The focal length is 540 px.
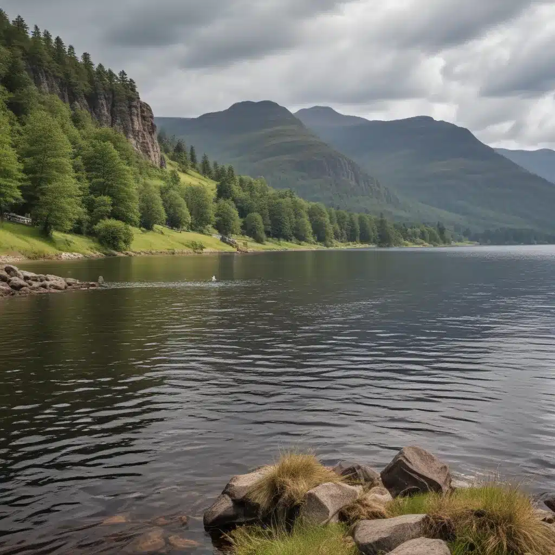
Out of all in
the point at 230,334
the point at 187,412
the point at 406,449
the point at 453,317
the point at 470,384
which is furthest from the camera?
the point at 453,317

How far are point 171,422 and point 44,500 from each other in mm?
6530

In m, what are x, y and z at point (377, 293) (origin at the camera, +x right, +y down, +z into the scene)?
(12.70, 2.03, 69.12)

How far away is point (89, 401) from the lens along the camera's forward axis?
2275 centimetres

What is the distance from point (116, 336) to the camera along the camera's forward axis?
125ft

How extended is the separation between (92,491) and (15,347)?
22.2 metres

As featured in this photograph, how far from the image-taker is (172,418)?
68.2 ft

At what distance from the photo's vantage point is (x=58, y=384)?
1003 inches

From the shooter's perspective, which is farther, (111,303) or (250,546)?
(111,303)

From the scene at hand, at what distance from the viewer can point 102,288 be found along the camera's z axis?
68312mm

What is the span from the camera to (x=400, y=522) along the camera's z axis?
430 inches

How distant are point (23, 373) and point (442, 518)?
22.9 metres

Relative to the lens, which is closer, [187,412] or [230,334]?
[187,412]

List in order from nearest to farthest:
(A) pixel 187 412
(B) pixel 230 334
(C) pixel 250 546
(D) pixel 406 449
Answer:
1. (C) pixel 250 546
2. (D) pixel 406 449
3. (A) pixel 187 412
4. (B) pixel 230 334

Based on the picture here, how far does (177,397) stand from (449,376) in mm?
13850

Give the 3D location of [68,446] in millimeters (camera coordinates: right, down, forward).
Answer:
(-6840, 5530, 17766)

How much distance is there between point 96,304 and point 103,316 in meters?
7.70

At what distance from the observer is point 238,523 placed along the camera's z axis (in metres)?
13.2

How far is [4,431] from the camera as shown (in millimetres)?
18969

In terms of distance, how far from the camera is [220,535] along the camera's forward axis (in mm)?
12805

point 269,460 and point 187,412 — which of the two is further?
point 187,412

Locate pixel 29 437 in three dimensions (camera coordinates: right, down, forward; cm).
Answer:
(-843, 543, 1850)

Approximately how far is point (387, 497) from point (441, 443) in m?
5.86
